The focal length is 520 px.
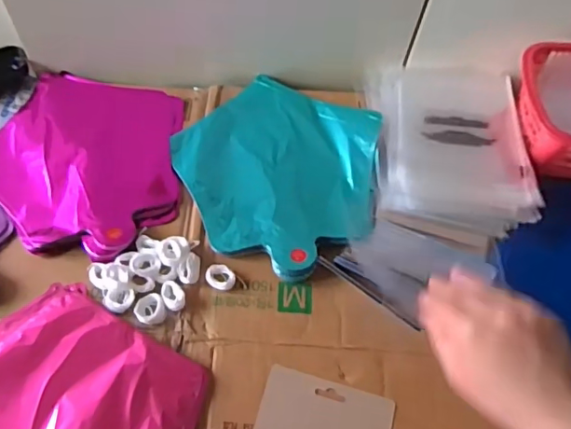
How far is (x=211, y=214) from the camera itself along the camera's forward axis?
56.0 centimetres

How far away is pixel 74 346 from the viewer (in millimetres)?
464

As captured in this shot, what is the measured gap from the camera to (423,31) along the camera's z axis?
0.654 m

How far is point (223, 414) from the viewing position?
17.87 inches

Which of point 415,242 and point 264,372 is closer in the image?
point 264,372

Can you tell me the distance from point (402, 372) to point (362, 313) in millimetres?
66

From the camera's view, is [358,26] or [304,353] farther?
[358,26]

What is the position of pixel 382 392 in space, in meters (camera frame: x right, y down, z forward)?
(0.087, 0.164, 0.481)

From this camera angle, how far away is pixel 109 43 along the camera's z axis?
0.615 m

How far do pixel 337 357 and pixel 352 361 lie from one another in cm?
1.4

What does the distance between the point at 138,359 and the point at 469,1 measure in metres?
0.535

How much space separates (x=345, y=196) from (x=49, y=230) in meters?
0.315

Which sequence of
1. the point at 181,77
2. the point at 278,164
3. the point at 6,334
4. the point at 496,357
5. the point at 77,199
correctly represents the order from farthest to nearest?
the point at 181,77, the point at 278,164, the point at 77,199, the point at 6,334, the point at 496,357

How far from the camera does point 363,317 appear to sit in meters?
0.514

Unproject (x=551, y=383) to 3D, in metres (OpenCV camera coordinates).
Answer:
(0.167, 0.109, 0.347)

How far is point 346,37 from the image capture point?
2.287 feet

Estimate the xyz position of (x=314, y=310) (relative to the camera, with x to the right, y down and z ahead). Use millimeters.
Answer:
(27, 95, 517)

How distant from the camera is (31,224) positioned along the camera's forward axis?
533 millimetres

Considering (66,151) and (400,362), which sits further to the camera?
(66,151)

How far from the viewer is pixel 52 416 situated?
42.8cm

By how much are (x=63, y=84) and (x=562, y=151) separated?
0.566 m

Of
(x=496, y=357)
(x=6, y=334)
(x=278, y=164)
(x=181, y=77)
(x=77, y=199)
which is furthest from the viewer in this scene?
(x=181, y=77)

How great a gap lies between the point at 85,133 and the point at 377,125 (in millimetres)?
335
